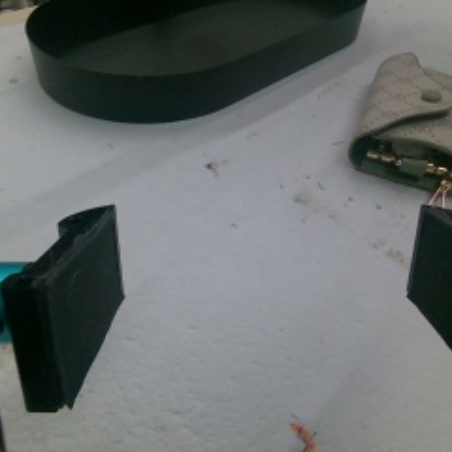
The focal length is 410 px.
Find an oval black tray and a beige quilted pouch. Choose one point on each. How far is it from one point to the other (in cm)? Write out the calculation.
Oval black tray: at (142, 61), depth ≈ 29.8 cm
Beige quilted pouch: at (411, 147), depth ≈ 21.0 cm
Gap across the image ≈ 17.7 cm
Depth gap = 29.8 - 21.0 = 8.8 cm
Straight-line distance = sqrt(gap across the image^2 + depth gap^2) = sqrt(17.7^2 + 8.8^2) = 19.8 cm
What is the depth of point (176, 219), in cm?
19.0
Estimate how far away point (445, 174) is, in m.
0.209
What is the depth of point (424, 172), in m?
0.211
